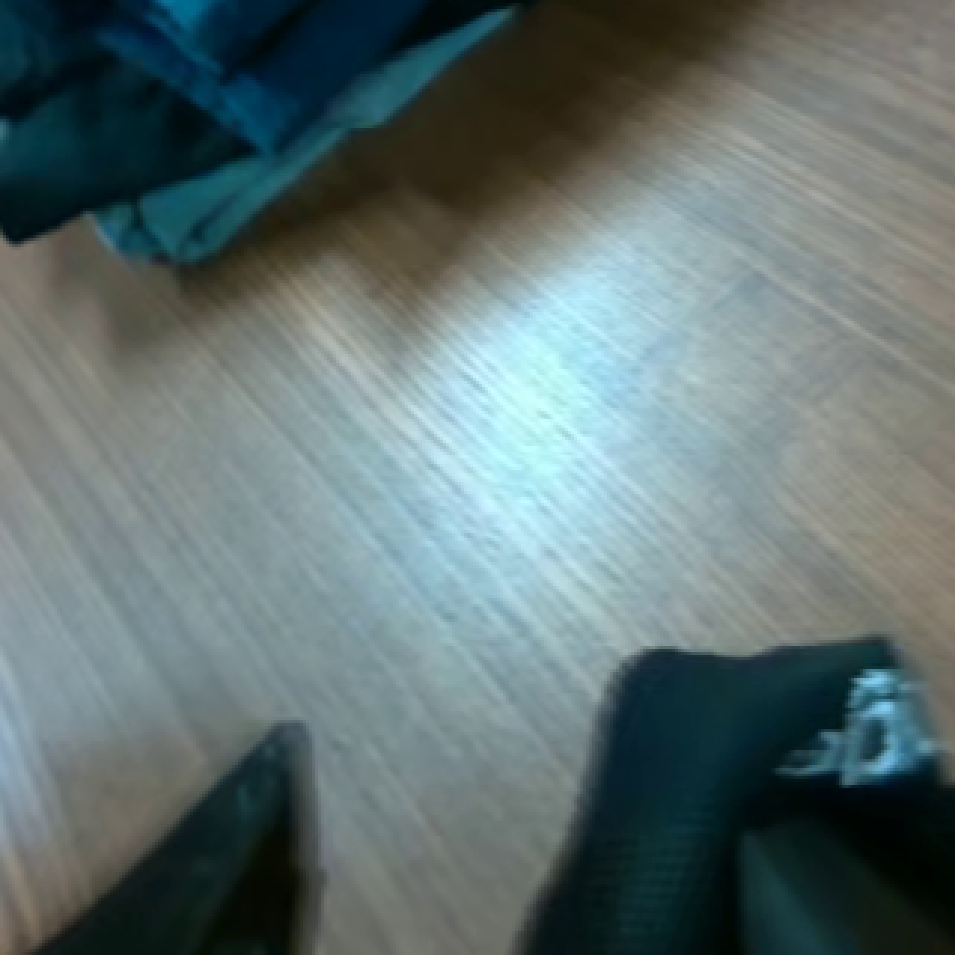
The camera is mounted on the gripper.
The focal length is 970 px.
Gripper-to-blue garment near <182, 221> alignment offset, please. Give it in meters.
Left by 0.102 m, up by 0.004 m
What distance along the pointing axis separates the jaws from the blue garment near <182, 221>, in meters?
0.217 m
